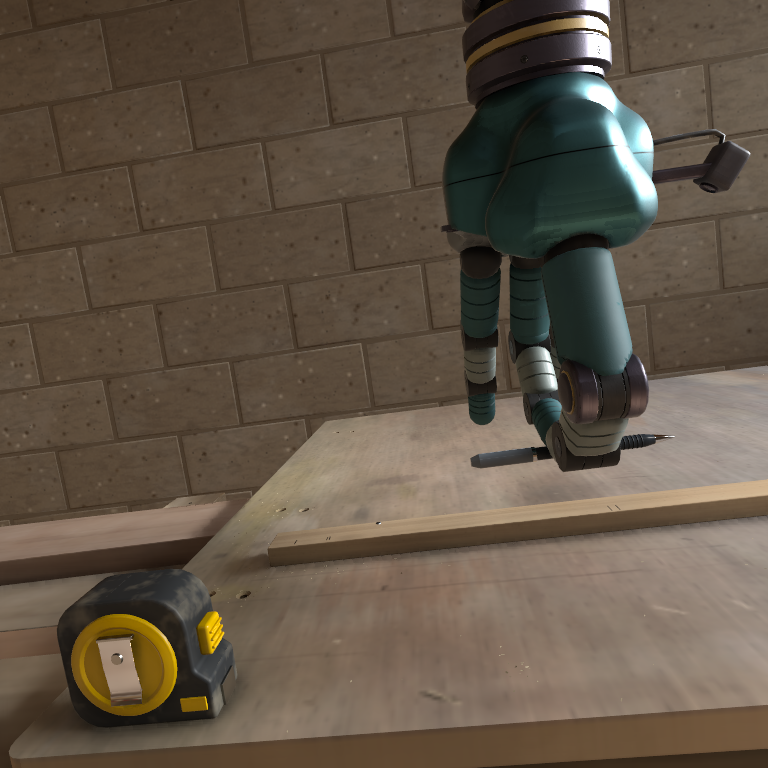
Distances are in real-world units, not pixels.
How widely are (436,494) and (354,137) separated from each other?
1.42 metres

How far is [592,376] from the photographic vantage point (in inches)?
10.39

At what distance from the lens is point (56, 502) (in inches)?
73.53

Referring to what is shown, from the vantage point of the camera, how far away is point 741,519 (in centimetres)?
39.0

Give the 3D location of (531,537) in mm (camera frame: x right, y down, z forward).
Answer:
(113, 118, 405)

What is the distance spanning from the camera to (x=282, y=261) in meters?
1.71

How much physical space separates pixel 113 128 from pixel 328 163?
0.71 m

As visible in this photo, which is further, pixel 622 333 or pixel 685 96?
pixel 685 96

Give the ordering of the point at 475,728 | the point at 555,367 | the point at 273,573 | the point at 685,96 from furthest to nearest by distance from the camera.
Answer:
1. the point at 685,96
2. the point at 555,367
3. the point at 273,573
4. the point at 475,728

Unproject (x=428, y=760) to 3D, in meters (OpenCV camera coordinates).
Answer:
(0.020, 0.167, 0.234)

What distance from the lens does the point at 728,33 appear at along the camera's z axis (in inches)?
60.47

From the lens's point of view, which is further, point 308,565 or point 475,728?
point 308,565

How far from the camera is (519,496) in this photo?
1.650 ft

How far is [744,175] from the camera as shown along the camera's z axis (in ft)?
5.17

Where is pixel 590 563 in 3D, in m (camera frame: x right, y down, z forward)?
(0.140, 0.122, 0.357)

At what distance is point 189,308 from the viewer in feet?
5.74

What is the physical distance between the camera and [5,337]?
1.81 m

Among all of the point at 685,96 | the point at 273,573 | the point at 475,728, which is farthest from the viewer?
the point at 685,96

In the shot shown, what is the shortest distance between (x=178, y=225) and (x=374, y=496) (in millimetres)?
1477

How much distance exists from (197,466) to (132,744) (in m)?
1.65

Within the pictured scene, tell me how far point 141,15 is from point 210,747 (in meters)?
2.05

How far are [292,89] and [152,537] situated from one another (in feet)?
4.97

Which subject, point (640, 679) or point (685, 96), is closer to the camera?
point (640, 679)
